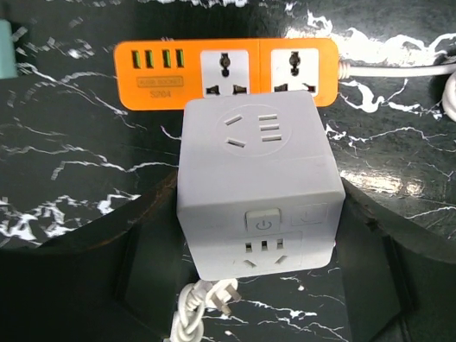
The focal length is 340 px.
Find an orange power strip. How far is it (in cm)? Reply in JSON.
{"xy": [163, 74], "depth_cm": 23.9}
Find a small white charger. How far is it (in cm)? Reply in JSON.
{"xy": [261, 193], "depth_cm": 11.4}
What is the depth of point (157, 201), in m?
0.10
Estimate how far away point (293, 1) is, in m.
0.26
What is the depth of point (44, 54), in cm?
26.5
